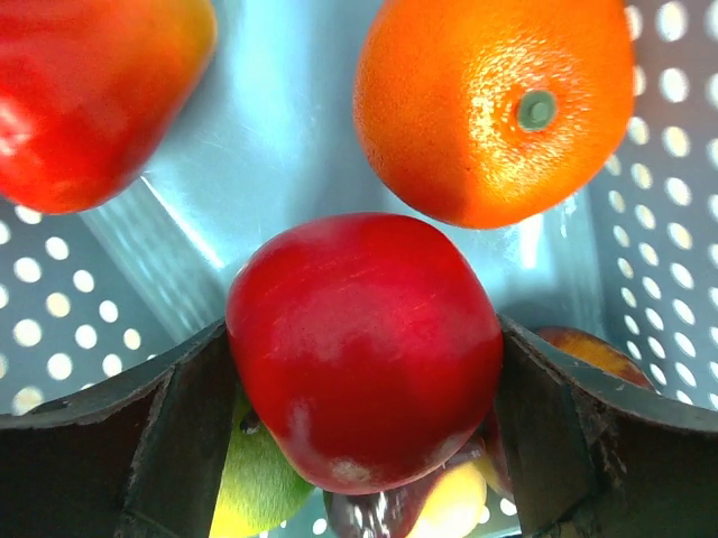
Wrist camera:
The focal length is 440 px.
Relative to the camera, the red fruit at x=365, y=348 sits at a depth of 9.9 cm.
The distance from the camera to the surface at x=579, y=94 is 10.3 cm.
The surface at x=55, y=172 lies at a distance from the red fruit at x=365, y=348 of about 9.6 cm.
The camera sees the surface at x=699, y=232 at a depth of 11.9 cm.
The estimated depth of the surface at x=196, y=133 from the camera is 16.1 cm.
